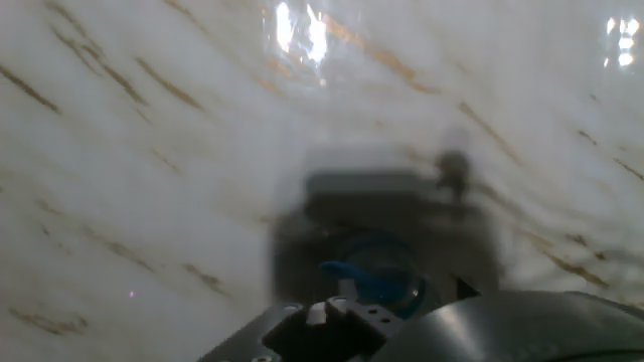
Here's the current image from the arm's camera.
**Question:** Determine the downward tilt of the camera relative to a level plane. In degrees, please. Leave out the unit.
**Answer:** 79

